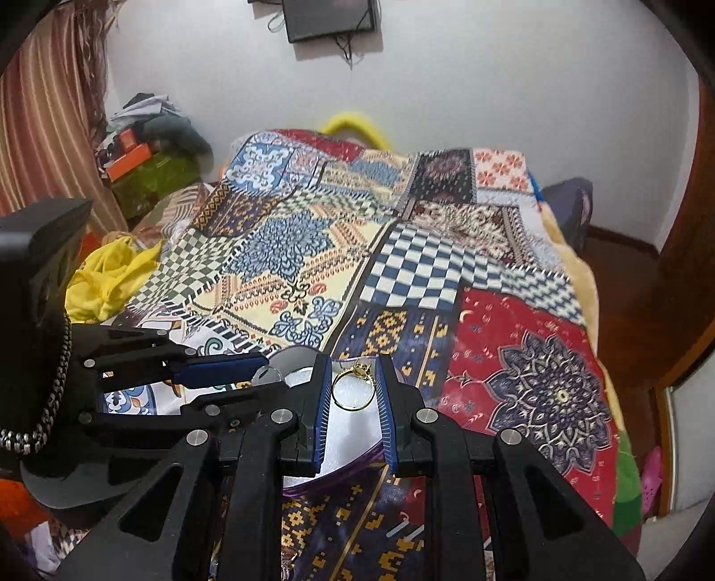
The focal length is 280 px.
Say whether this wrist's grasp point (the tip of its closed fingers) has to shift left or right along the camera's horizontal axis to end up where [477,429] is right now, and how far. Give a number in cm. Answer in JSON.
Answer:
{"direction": "right", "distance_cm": 8.0}

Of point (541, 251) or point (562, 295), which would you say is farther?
point (541, 251)

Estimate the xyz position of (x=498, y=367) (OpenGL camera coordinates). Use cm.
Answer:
(10.6, -5.1, -17.2)

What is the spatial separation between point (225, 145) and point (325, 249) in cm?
155.0

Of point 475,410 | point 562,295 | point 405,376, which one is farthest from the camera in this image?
point 562,295

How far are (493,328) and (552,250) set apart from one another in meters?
0.254

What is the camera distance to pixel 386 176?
578 mm

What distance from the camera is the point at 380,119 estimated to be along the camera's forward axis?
110.8cm

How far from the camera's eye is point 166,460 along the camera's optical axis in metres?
0.053

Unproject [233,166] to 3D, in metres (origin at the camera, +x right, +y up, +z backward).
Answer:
(-0.250, 0.282, -0.518)

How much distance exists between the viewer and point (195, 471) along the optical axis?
51mm

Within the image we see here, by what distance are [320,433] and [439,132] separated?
1351 millimetres

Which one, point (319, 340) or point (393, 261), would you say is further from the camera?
point (393, 261)

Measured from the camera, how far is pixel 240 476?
0.053 metres

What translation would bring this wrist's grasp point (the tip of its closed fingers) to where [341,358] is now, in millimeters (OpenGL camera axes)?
(-7, -12, -80)

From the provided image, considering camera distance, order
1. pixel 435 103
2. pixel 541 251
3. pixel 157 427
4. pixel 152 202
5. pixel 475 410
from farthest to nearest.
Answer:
pixel 152 202, pixel 435 103, pixel 541 251, pixel 475 410, pixel 157 427

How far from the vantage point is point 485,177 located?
49.3 centimetres

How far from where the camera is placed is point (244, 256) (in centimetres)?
31.9

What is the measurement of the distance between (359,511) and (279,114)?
5.058 feet

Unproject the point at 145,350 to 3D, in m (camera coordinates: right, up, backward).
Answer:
(-0.112, -0.030, -0.121)

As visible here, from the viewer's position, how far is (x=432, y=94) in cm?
94.6

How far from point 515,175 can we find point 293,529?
26.24 inches

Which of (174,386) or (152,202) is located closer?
(174,386)

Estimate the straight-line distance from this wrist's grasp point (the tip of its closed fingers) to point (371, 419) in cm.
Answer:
4.7

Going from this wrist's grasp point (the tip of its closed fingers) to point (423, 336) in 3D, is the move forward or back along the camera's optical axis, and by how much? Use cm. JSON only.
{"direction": "forward", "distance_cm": 7.5}

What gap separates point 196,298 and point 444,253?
0.276m

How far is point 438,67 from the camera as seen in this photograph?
0.839 m
